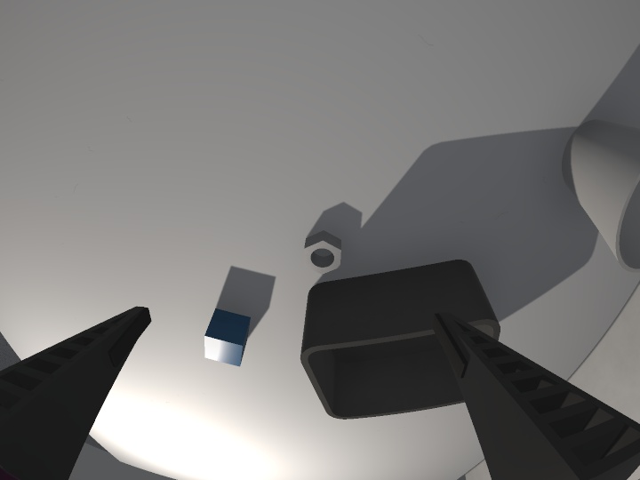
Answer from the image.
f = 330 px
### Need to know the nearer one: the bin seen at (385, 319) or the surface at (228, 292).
bin seen at (385, 319)

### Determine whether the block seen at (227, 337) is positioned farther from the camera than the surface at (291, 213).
yes

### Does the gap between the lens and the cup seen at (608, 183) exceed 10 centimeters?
yes

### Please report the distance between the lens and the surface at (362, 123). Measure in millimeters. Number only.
190

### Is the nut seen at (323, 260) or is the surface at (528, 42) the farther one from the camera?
nut seen at (323, 260)

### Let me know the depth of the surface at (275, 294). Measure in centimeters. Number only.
27.1

